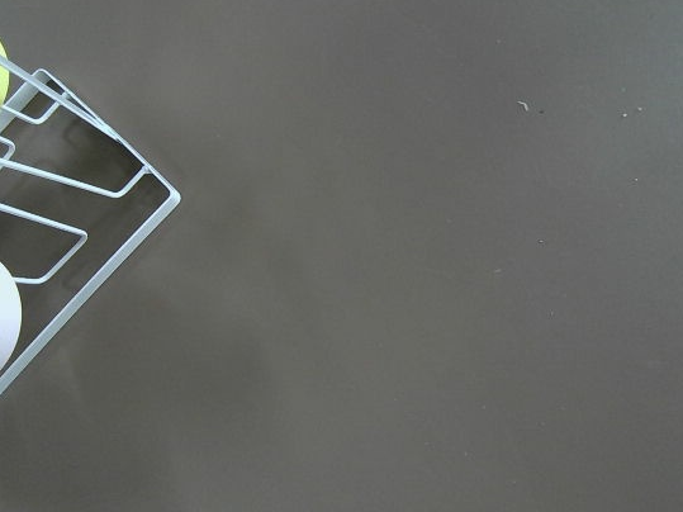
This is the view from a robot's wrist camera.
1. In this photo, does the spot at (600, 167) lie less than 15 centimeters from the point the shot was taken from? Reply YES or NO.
NO.
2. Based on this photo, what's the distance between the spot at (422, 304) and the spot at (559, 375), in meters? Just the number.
0.09
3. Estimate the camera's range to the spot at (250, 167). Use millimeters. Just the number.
390
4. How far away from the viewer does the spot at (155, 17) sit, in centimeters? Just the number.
41
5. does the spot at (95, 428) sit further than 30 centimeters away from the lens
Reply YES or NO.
YES.
